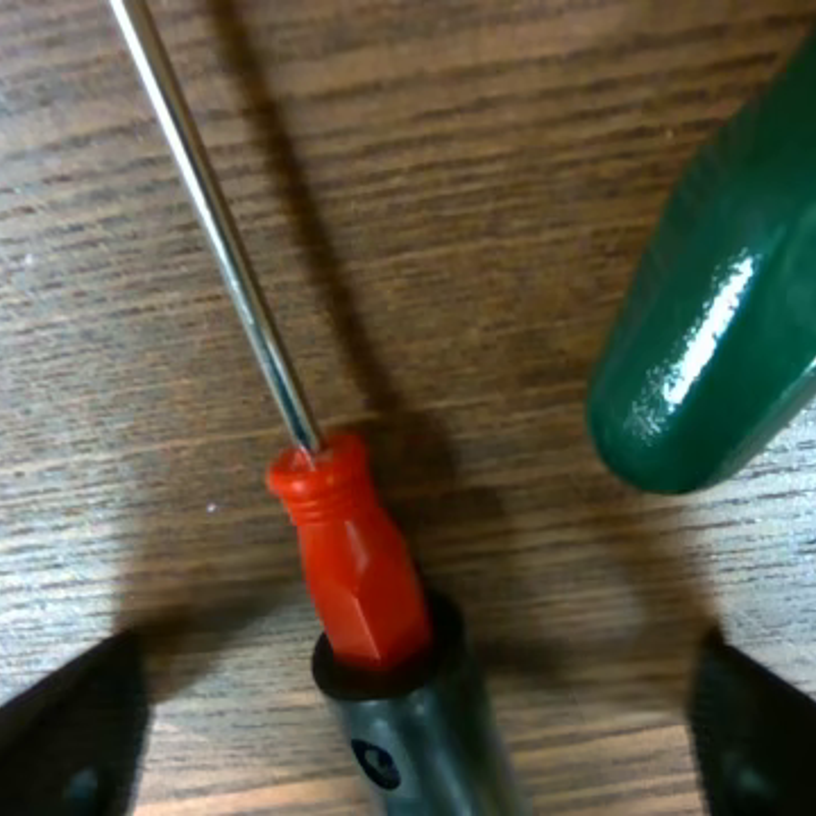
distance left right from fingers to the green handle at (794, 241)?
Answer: Right: 0.029 m.
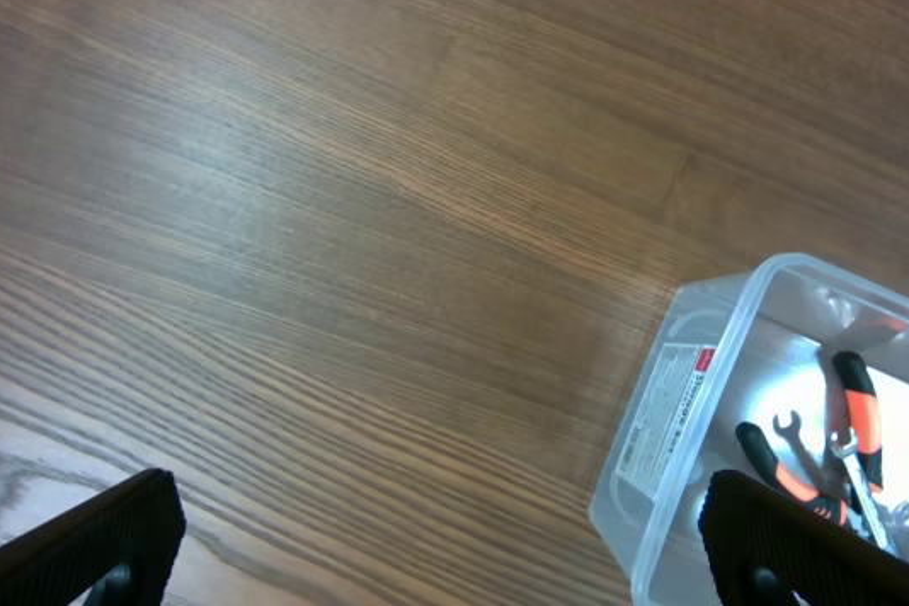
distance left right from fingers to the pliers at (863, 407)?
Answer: Right: 0.262 m.
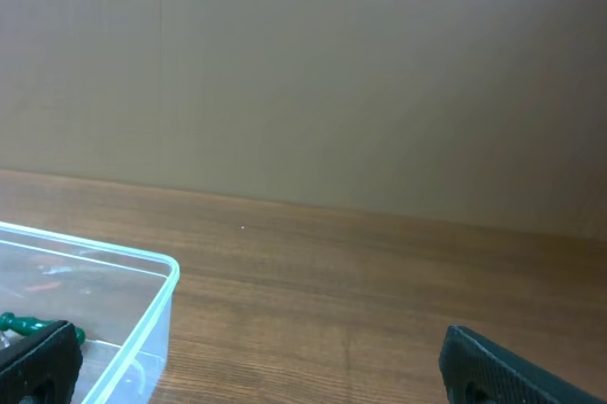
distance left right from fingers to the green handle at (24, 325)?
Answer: Left: 0.200 m.
